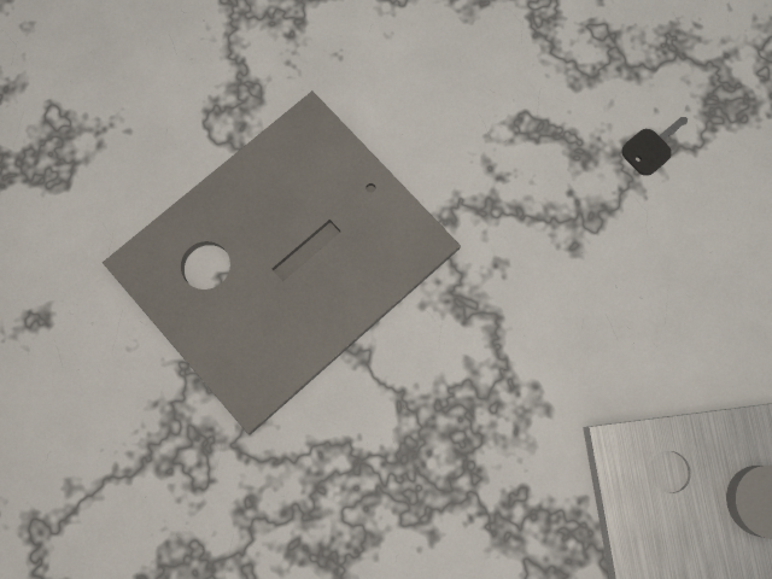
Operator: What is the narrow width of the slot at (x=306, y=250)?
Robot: around 0.011 metres
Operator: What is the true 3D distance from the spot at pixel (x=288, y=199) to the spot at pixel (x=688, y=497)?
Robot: around 0.312 metres
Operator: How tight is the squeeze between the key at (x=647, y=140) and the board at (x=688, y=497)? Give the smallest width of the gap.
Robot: around 0.161 metres
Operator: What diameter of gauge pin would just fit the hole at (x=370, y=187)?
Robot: around 0.007 metres
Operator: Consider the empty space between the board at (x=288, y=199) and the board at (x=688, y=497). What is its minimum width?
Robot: around 0.137 metres
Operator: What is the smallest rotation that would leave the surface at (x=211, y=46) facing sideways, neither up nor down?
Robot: around 90°
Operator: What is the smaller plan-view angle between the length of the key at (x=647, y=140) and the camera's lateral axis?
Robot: around 40°
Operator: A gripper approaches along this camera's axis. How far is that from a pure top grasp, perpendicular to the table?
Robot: around 12°
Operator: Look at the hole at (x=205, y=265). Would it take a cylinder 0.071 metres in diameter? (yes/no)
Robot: no
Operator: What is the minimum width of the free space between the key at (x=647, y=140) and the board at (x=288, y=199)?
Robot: around 0.131 metres
